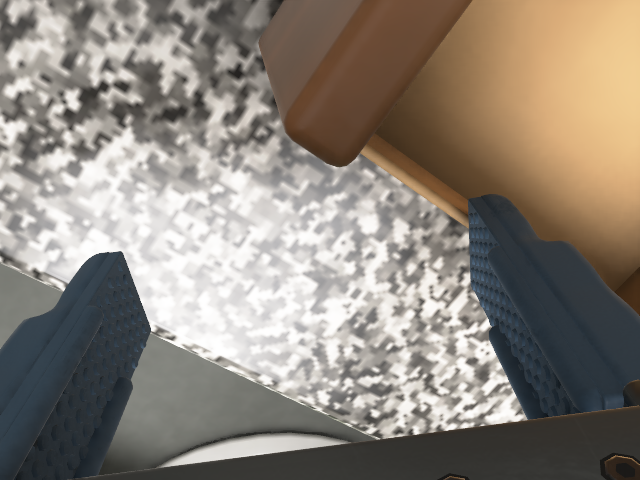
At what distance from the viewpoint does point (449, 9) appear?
0.068m

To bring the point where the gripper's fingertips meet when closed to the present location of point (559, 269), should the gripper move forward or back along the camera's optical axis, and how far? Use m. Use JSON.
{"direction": "back", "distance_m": 0.047}

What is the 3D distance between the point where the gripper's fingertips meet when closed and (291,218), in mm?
67

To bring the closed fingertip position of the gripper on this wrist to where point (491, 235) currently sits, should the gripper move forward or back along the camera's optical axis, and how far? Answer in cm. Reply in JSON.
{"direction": "back", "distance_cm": 2.7}

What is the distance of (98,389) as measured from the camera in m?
0.123

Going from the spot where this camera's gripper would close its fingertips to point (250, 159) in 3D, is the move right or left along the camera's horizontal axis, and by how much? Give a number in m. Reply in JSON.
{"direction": "left", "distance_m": 0.021}

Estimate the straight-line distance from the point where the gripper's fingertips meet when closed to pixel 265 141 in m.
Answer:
0.069

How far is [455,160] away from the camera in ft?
0.638

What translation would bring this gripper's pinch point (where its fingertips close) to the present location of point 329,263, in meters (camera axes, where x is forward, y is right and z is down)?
(0.076, 0.010, 0.002)

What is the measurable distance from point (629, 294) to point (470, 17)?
0.132 m

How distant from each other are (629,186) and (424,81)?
9.5cm

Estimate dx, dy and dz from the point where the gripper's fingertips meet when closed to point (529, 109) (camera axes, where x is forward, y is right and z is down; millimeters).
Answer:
(37, 79, -54)

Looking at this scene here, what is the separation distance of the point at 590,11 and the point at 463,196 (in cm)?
7.3

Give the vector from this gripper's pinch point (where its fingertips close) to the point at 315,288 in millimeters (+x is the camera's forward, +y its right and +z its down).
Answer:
(80, 4, 13)

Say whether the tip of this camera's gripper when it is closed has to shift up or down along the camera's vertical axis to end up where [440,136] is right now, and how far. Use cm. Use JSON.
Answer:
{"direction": "up", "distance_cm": 4.4}

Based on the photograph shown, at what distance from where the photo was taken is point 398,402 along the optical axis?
26.7cm

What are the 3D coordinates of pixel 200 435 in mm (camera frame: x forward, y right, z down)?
(1444, -320, 524)

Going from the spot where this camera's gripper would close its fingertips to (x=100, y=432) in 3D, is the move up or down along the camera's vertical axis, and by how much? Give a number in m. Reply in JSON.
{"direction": "down", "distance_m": 0.035}

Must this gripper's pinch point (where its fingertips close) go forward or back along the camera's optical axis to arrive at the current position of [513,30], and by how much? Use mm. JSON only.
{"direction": "forward", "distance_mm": 25}

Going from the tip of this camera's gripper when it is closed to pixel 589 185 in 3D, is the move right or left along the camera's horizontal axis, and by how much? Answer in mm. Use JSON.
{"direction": "right", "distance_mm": 109}
